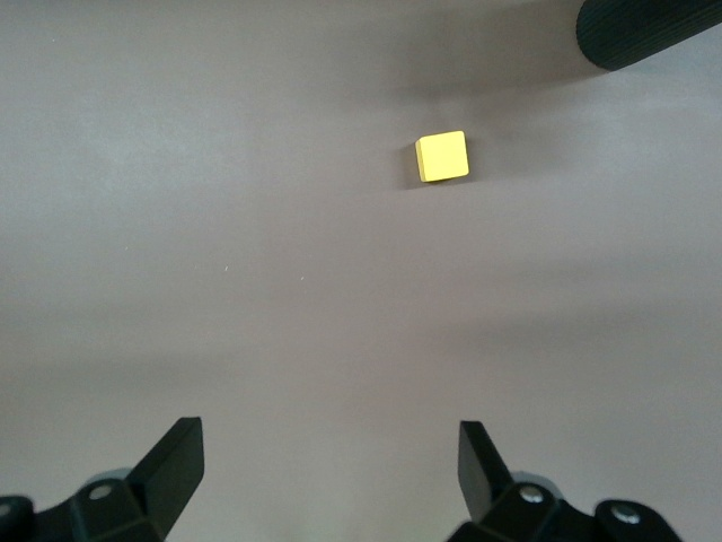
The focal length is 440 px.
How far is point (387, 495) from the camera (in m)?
0.626
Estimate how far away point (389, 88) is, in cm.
52.3
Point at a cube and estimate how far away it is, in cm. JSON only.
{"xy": [442, 157], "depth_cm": 49.2}
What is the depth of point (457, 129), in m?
0.531
